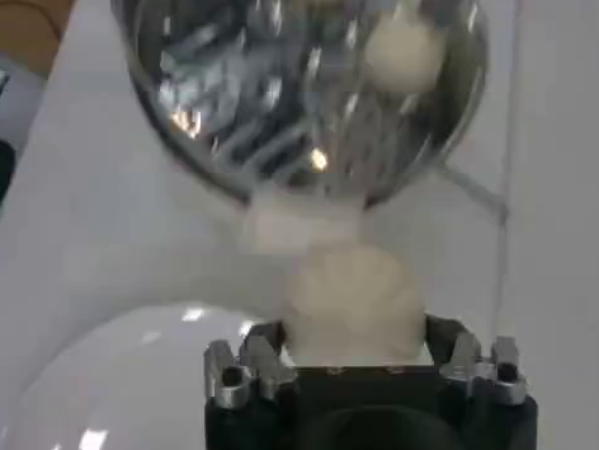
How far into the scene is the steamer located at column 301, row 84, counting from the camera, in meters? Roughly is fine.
About 0.40 m

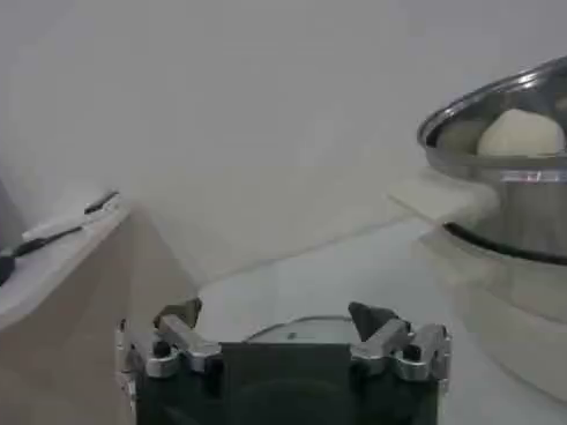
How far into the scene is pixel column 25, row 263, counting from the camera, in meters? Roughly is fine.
About 0.51 m

